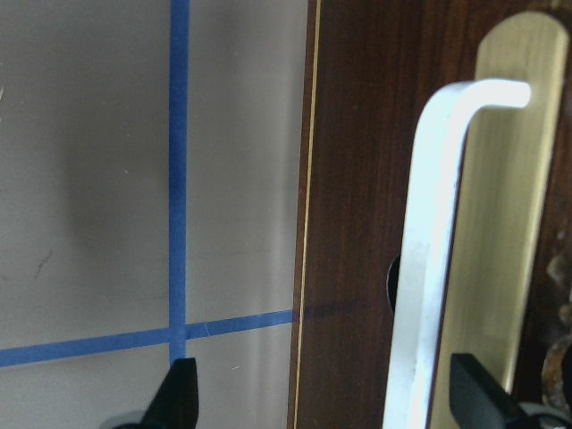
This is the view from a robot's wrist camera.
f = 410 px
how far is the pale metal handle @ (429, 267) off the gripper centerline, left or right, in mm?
Just about 30 mm to the right.
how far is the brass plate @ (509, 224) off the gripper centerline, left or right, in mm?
Just about 56 mm to the right.
